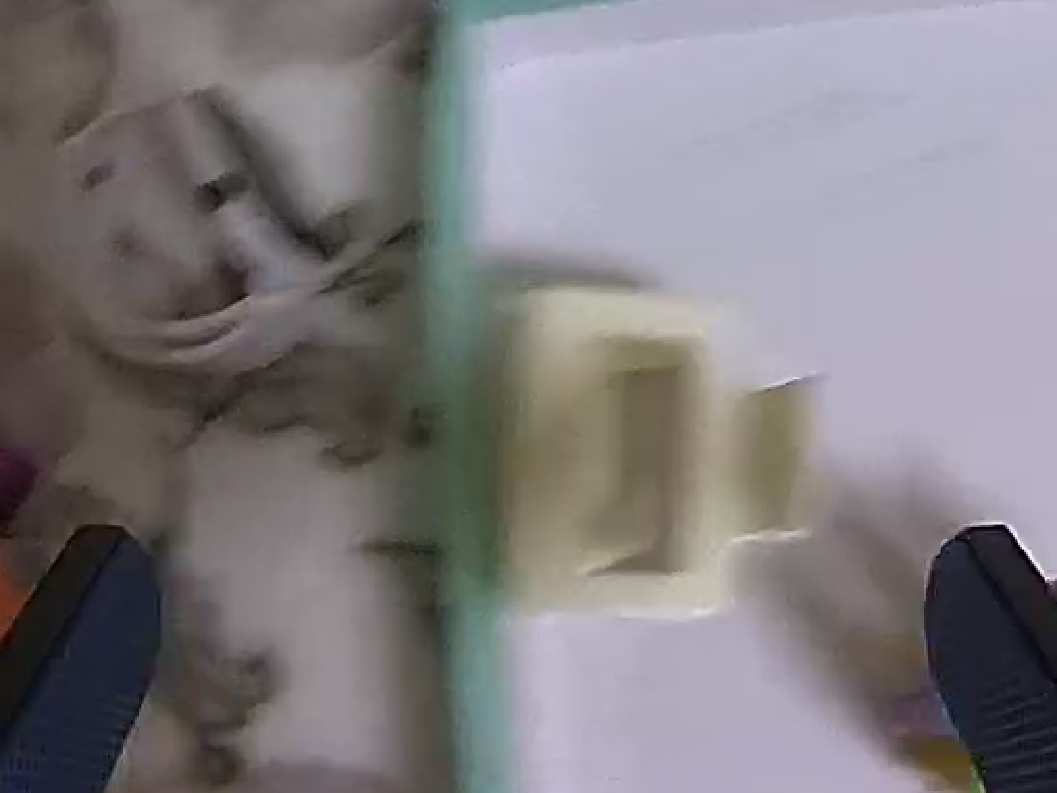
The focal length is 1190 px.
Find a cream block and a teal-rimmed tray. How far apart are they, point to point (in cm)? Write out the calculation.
Cream block: at (638, 468), depth ≈ 17.8 cm
Teal-rimmed tray: at (464, 449), depth ≈ 18.0 cm
Difference across the image ≈ 2.7 cm
Depth difference = 18.0 − 17.8 = 0.2 cm
Distance = √(difference across the image² + depth difference²) = √(2.7² + 0.2²) = 2.7 cm
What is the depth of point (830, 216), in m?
0.211
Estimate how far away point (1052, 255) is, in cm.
20.2
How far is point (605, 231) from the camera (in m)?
0.216
